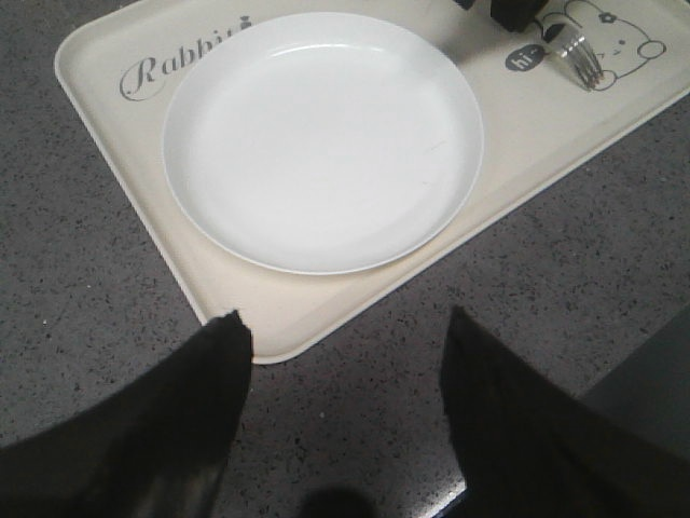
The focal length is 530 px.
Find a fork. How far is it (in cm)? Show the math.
Position in the image: (564, 38)
Opposite edges: (552, 25), (599, 79)
Apparent span = √((599 − 552)² + (79 − 25)²) = 72 px
True span ≈ 4.6 cm
Distance from the camera = focal length × true span / apparent span = 530 × 4.6 / 72 = 33.9 cm
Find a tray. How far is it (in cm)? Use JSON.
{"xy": [121, 65], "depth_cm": 35.3}
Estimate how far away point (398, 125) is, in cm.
32.7
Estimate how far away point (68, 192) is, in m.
0.311
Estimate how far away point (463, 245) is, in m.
0.291
